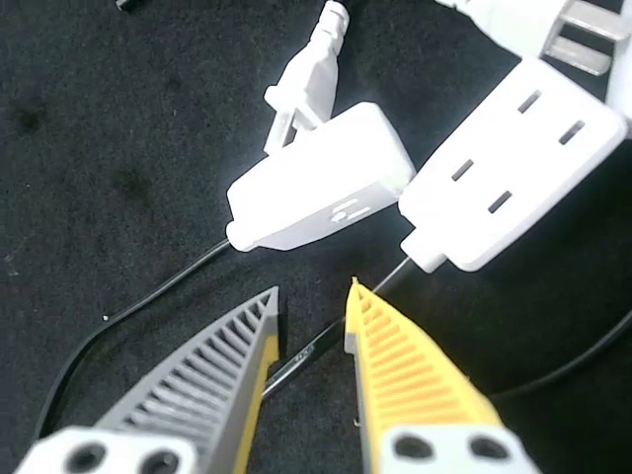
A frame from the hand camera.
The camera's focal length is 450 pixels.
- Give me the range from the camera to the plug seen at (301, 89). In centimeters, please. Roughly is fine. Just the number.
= 13
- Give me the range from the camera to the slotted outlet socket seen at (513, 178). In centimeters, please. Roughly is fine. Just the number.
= 11
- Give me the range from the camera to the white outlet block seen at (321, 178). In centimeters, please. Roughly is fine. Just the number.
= 12
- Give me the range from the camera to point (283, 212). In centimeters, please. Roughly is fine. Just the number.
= 12
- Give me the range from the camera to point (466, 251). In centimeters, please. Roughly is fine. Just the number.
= 11
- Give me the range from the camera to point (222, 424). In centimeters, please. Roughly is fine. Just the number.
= 8
